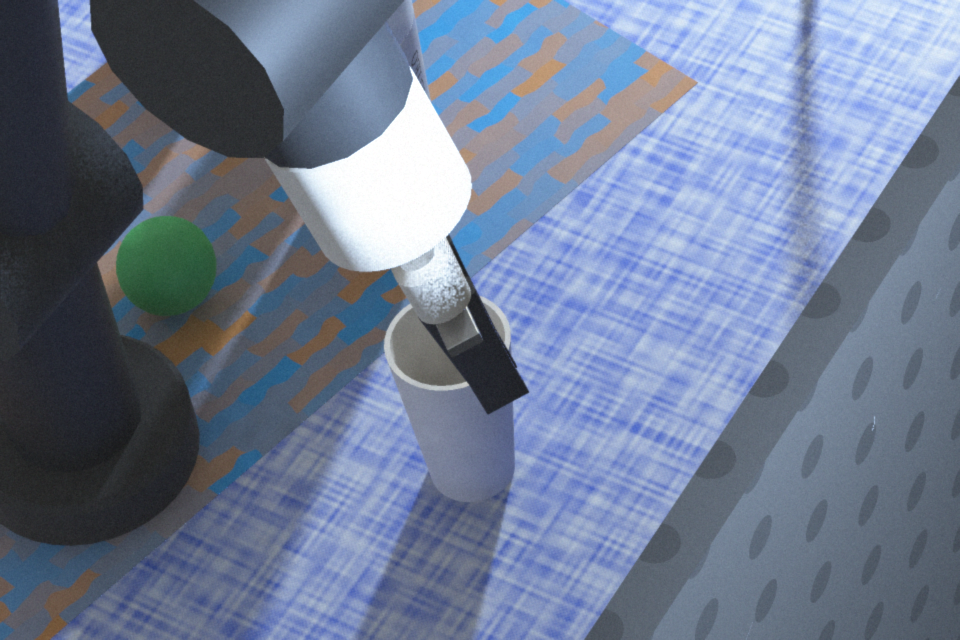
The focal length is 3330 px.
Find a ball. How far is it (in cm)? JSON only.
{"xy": [166, 266], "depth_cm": 185.2}
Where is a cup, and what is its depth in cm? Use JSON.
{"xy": [452, 413], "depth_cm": 171.4}
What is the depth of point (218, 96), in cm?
132.3
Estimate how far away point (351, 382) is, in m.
1.849
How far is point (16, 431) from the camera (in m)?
1.774
